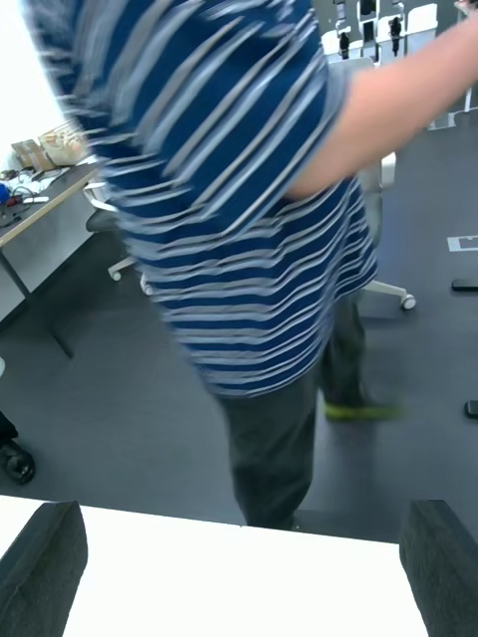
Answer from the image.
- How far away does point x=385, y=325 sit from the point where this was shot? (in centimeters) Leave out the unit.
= 171.2
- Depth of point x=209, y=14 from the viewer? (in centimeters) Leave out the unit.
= 29.0
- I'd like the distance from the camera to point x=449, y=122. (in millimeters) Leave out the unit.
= 3328
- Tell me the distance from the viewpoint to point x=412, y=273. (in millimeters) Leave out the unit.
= 1939
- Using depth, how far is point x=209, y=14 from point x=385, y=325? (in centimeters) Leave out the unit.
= 159.9
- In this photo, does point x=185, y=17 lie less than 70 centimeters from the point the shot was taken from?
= Yep
